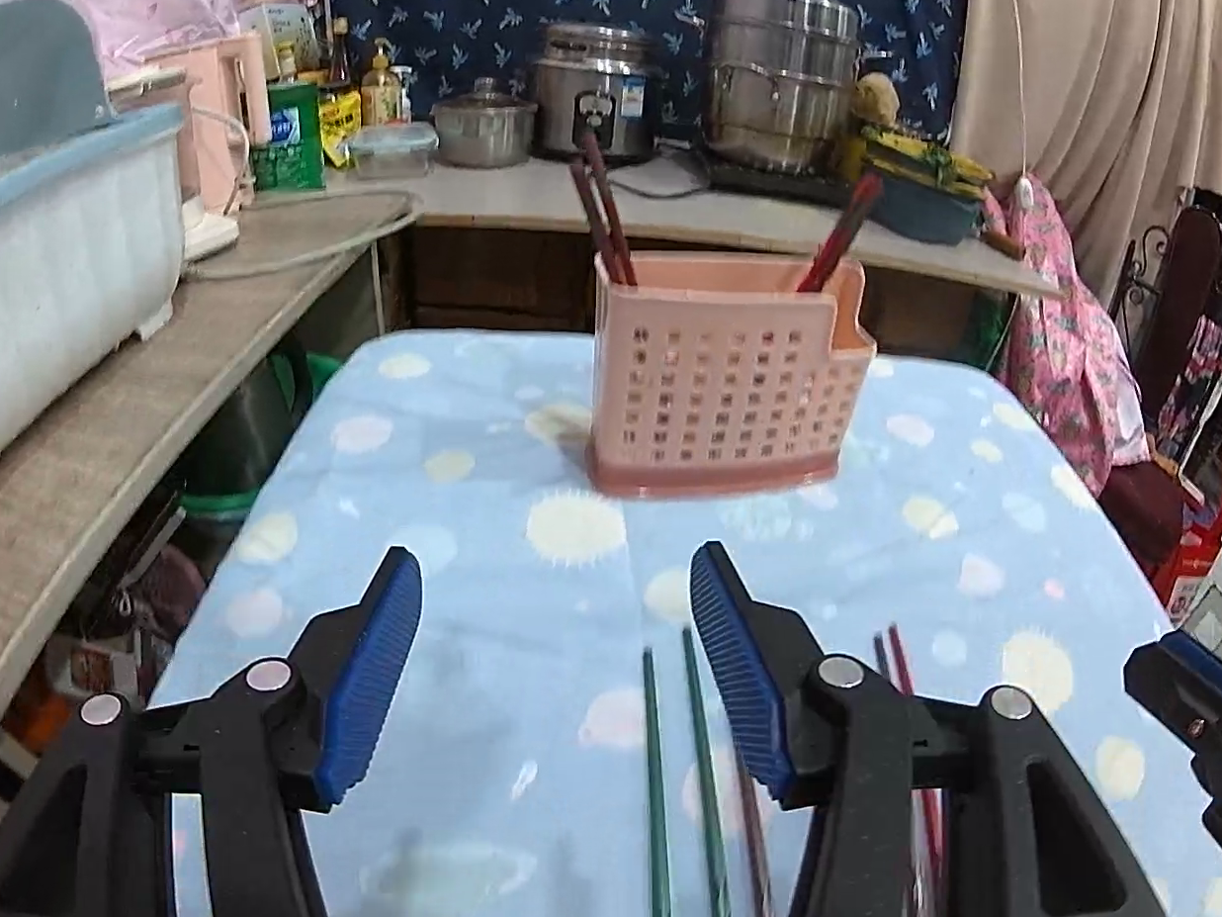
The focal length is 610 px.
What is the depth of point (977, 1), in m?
0.845
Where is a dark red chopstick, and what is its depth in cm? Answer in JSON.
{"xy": [866, 193], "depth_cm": 32.3}
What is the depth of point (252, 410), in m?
0.651
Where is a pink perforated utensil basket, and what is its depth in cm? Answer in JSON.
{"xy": [729, 381], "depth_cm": 35.7}
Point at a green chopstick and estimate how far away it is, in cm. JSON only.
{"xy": [718, 863], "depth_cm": 19.7}
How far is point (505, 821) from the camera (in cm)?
21.8
